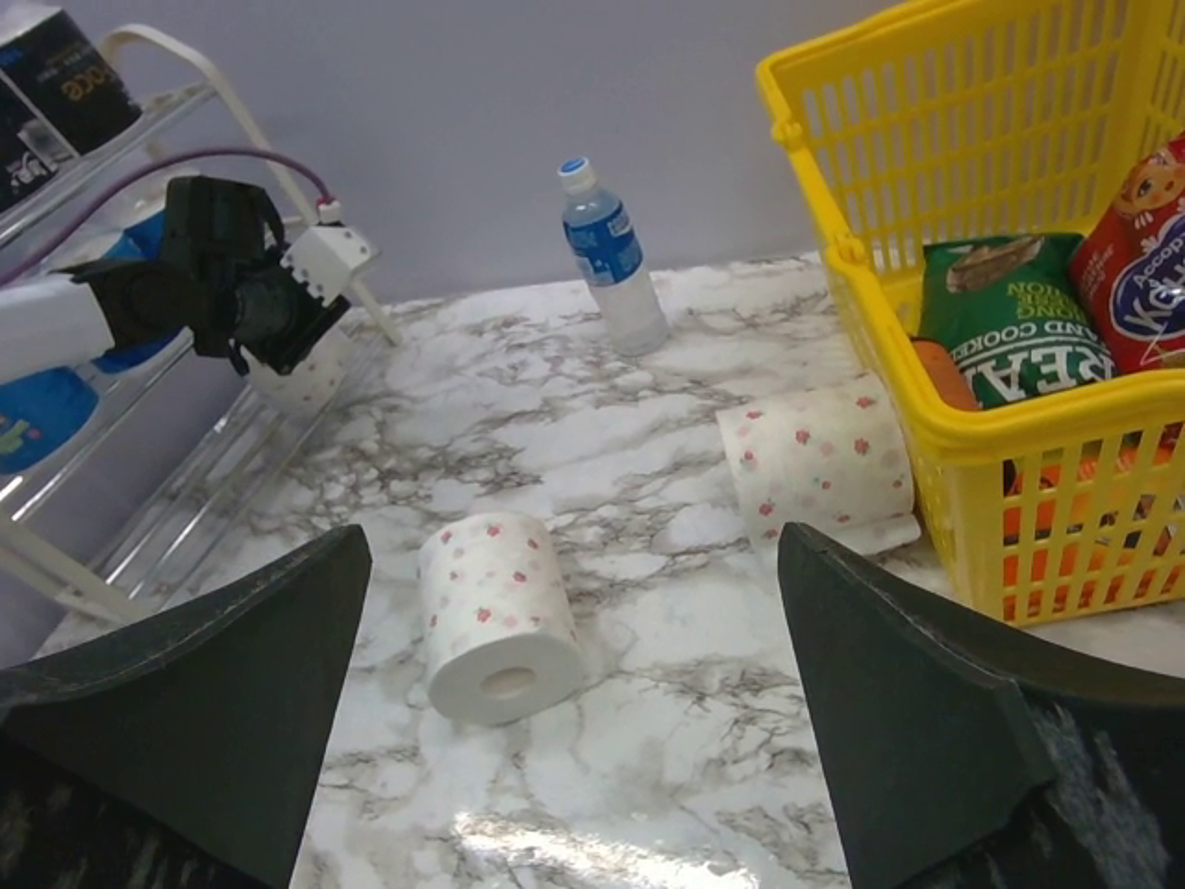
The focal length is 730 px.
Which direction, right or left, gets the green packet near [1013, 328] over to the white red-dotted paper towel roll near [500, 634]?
left
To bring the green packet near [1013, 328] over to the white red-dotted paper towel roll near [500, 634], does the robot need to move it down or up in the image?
down
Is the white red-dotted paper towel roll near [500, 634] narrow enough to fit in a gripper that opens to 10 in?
Yes
